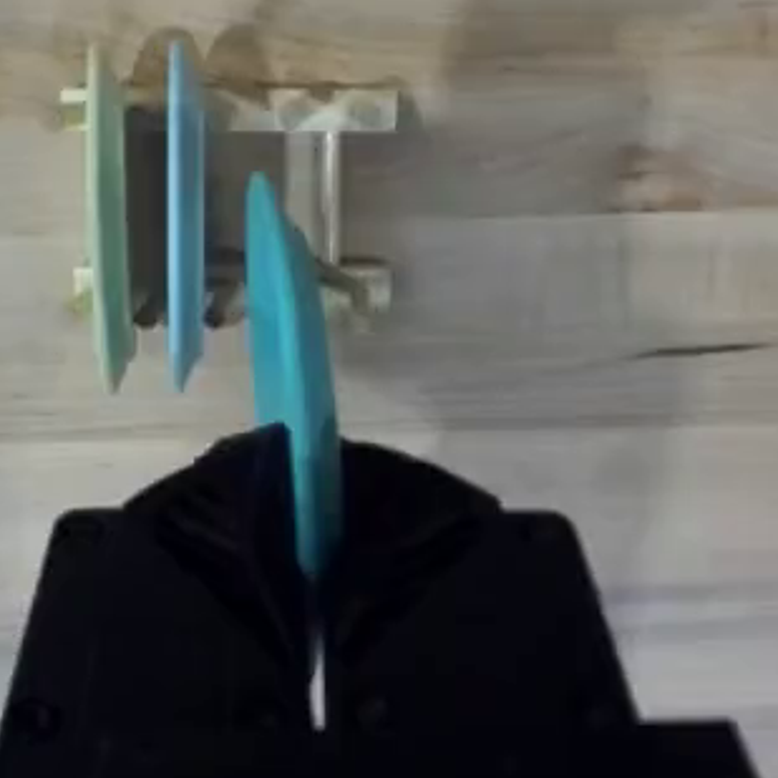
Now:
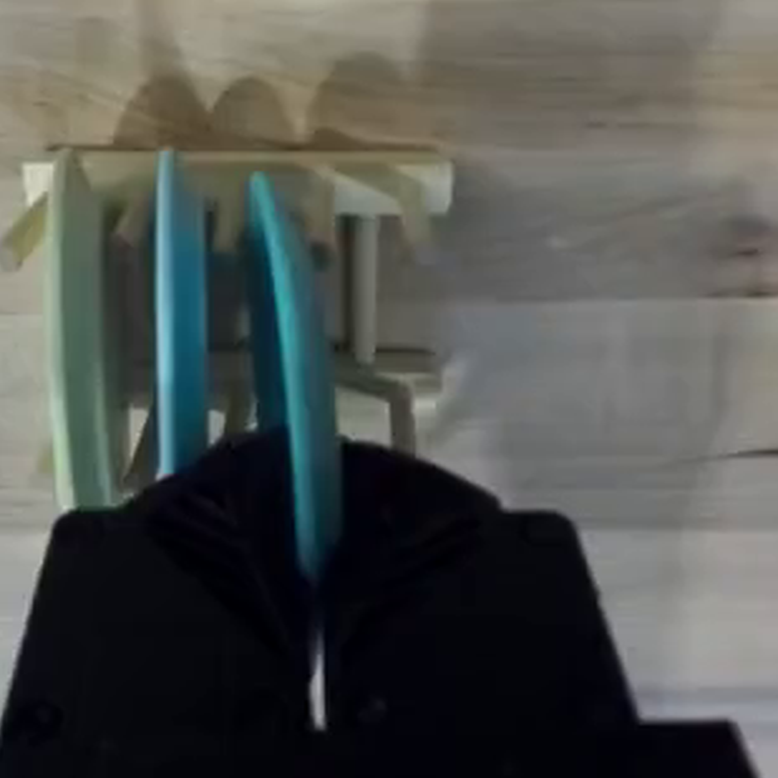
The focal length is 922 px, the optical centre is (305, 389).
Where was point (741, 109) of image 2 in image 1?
[620, 56]
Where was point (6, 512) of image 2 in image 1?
[31, 421]
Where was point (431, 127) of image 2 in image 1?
[383, 72]
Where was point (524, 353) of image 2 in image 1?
[465, 264]
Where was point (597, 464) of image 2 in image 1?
[532, 364]
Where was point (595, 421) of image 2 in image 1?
[527, 324]
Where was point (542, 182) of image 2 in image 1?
[472, 117]
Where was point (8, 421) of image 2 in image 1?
[35, 333]
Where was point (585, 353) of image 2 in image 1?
[515, 263]
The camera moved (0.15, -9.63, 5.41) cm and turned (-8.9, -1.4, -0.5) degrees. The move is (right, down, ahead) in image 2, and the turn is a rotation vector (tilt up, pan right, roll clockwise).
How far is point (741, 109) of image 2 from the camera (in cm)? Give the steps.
Match in image 1: (620, 56)
Lens distortion: small
Without the rotation = (620, 56) rotated by (8.9, 1.4, 0.5) degrees = (673, -118)
Parallax in y = -118 - 109 = -227 px
Pixels from centre = -118 - 389 = -507 px
Depth = (focal length * move down - pixels from centre * move ahead) / parallax = (922 * (-9.63) - (-507) * 5.41) / (-227) = (-8878.86 - (-2742.87)) / (-227) = -6135.99 / (-227) = 27.0 cm
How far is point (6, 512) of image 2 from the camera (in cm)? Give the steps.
Match in image 1: (31, 421)
Lens distortion: small
Without the rotation = (31, 421) rotated by (8.9, 1.4, 0.5) degrees = (54, 275)
Parallax in y = 275 - 512 = -237 px
Pixels from centre = 275 - 389 = -114 px
Depth = (focal length * move down - pixels from centre * move ahead) / parallax = (922 * (-9.63) - (-114) * 5.41) / (-237) = (-8878.86 - (-616.74)) / (-237) = -8262.12 / (-237) = 34.9 cm
